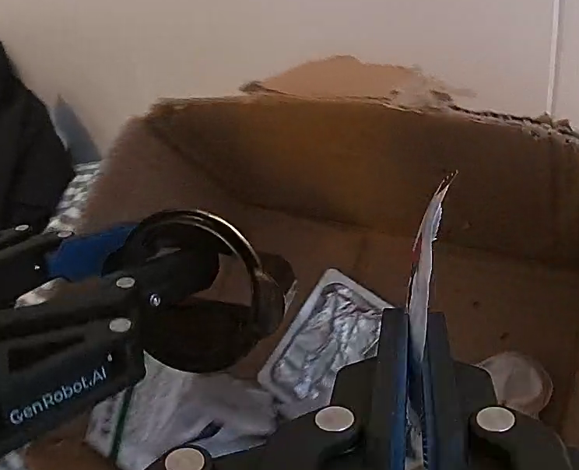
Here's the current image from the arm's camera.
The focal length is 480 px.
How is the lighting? Dim, with shadows inside the box
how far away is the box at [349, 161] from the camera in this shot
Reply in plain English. 9.4 in from the camera.
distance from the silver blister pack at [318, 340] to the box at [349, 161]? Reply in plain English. It's about 4.5 in.
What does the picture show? A black gripper holds a thin, flat item upright over an open cardboard box containing a silver blister pack and some clear plastic items.
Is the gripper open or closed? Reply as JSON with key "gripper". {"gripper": "closed"}
